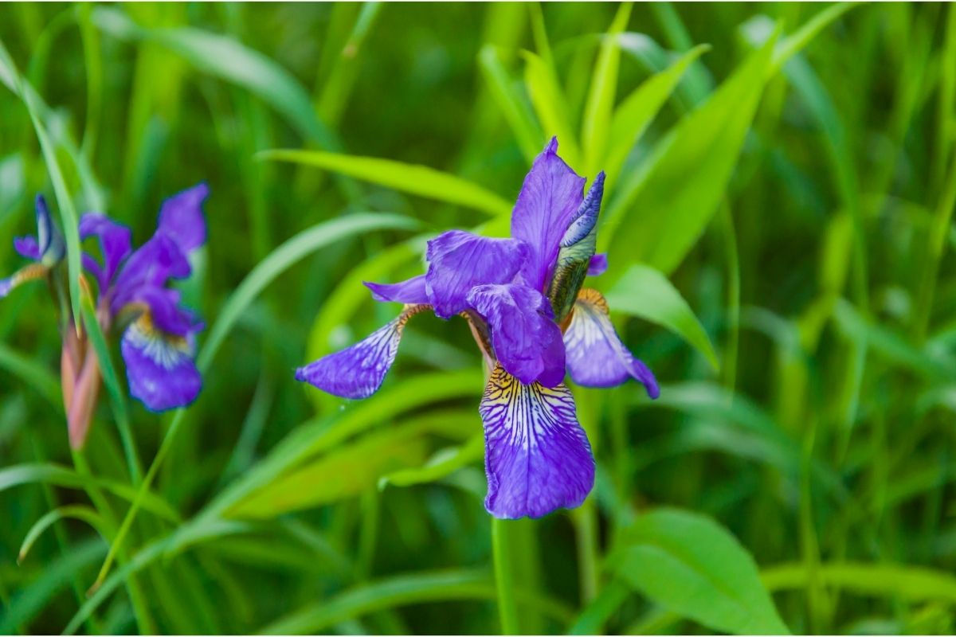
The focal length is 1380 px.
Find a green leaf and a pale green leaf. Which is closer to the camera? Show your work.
Green leaf: pixel (400, 177), depth ≈ 32.0 cm
Pale green leaf: pixel (660, 306), depth ≈ 28.2 cm
Depths: 28.2 < 32.0
Closer: pale green leaf
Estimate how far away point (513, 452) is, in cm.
25.1
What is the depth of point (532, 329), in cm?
25.1
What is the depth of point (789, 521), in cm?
40.5
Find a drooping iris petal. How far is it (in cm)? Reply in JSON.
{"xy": [534, 449], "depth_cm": 25.2}
